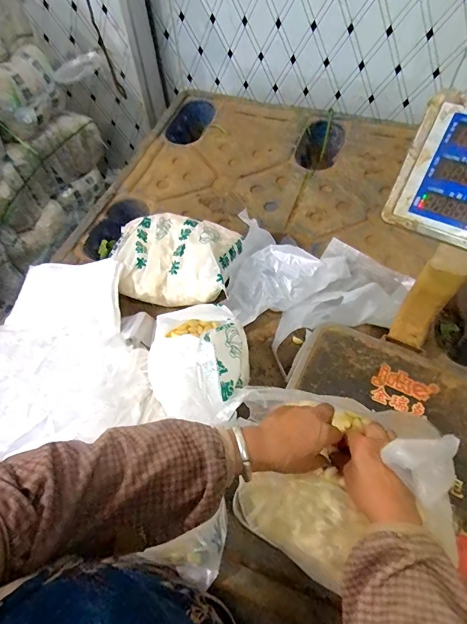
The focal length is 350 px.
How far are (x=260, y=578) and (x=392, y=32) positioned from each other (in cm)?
139.1

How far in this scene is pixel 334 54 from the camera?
1.13 metres

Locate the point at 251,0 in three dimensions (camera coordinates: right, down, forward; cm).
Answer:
(5.6, -96.1, 108.7)

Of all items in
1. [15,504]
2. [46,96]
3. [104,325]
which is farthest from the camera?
[46,96]

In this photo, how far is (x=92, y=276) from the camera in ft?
2.35

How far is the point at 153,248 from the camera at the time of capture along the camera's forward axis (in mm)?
705

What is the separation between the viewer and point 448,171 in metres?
0.41

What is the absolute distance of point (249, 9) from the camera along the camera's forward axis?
1111 millimetres

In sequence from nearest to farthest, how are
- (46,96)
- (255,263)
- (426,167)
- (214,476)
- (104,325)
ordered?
1. (214,476)
2. (426,167)
3. (104,325)
4. (255,263)
5. (46,96)

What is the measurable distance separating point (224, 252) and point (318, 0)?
900 mm

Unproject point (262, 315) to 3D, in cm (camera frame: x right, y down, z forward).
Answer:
(5.9, 0.7, 71.1)

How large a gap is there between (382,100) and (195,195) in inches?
30.54

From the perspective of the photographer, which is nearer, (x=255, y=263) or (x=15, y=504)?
(x=15, y=504)

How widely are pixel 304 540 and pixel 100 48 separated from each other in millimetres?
1453

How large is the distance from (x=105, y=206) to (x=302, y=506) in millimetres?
817

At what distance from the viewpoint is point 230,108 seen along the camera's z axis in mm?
1058

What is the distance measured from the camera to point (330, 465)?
1.415 ft

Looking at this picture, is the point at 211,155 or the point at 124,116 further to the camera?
the point at 124,116

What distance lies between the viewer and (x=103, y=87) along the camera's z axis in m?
1.30

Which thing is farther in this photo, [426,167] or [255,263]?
[255,263]

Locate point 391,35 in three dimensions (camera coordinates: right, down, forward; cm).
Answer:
(47.2, -82.3, 105.1)

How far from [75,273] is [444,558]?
737 millimetres

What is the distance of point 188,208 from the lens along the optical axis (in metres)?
0.88
